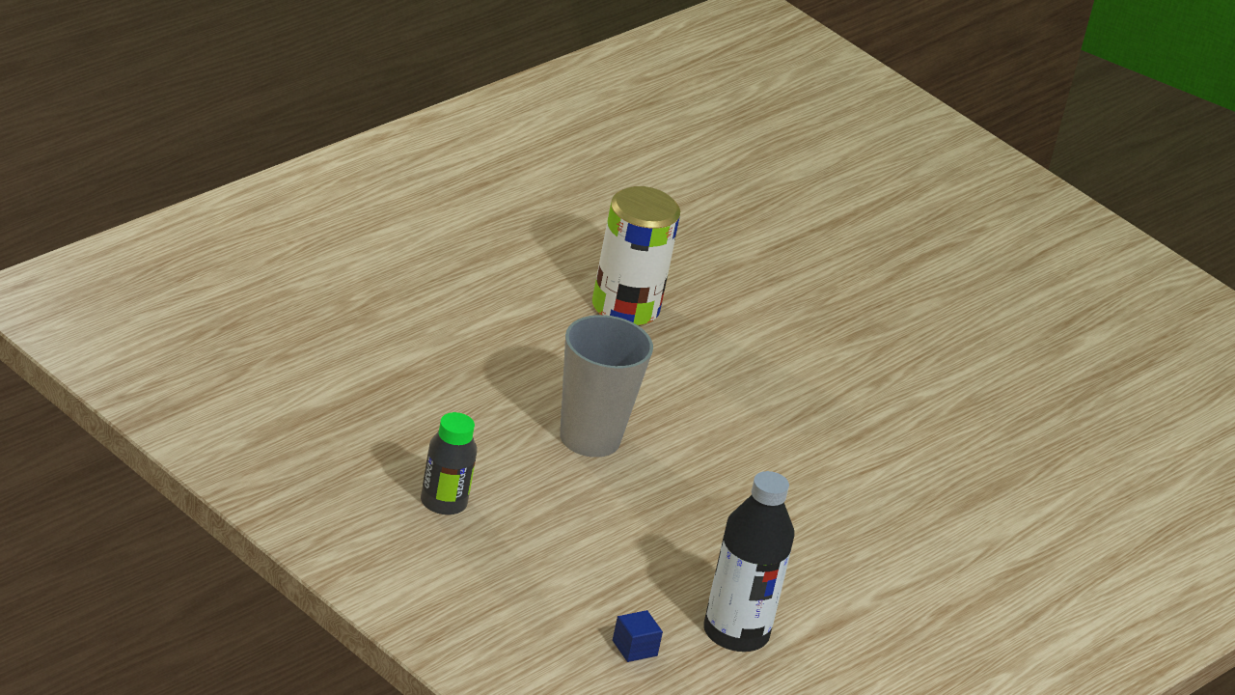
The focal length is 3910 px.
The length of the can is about 0.13 meters.
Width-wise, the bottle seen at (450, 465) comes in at 0.04 meters.
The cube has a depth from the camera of 3.30 meters.
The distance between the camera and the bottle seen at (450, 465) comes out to 3.40 meters.
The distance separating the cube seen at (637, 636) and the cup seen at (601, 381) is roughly 0.28 meters.
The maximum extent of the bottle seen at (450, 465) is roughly 0.09 meters.
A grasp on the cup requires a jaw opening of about 0.07 meters.
